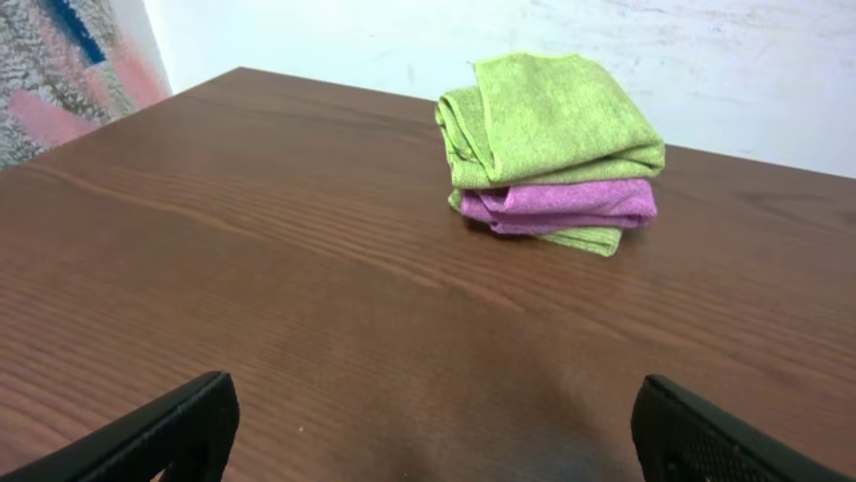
Determine whether the pink-purple cloth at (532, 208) is within 5 inches of the end-effector fingertips.
no
